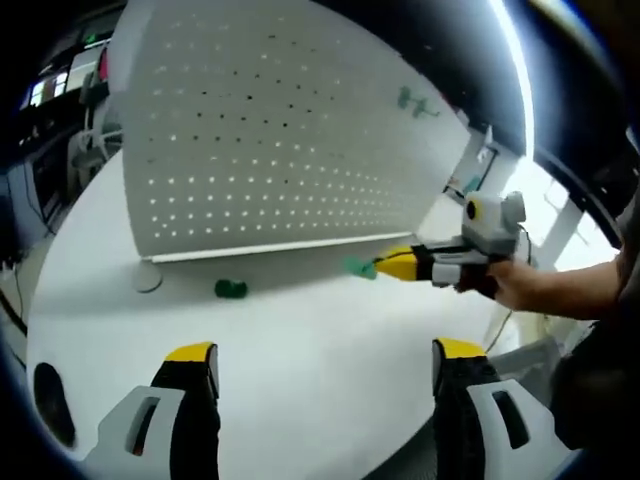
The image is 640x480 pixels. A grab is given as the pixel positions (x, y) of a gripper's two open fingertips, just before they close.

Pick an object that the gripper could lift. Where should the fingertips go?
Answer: [[200, 283], [263, 294]]

